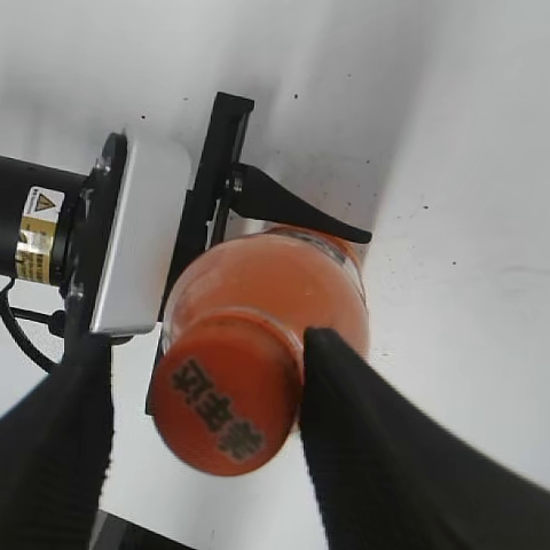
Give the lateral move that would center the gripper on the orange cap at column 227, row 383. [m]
right by 0.003 m
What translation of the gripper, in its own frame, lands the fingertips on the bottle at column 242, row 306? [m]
right by 0.008 m, then up by 0.012 m, then forward by 0.008 m
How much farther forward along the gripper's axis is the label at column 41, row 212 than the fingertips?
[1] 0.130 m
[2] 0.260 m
1
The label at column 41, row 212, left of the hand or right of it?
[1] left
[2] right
1
